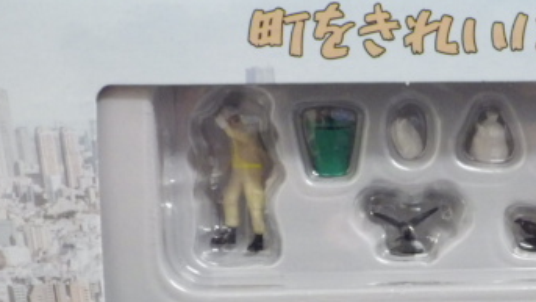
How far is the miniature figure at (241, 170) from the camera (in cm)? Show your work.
Edges: (233, 105), (227, 246)
Physical span ≈ 2.7 cm
Span in pixels = √((233 − 227)² + (246 − 105)²) = 141 px
Focal length ≈ 1180 px
Distance = focal length × physical span / span in pixels = 1180 × 2.7 / 141 = 22.6 cm
